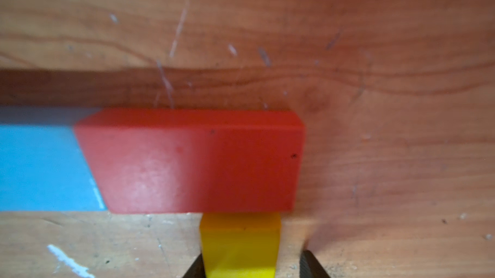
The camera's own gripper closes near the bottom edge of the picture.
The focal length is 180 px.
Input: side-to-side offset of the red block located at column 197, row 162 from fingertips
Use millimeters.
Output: 17 millimeters to the left
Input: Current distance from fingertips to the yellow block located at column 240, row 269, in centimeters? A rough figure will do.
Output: ~2 centimeters
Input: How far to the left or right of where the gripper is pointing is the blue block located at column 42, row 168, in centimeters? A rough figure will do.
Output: 6 centimeters to the left
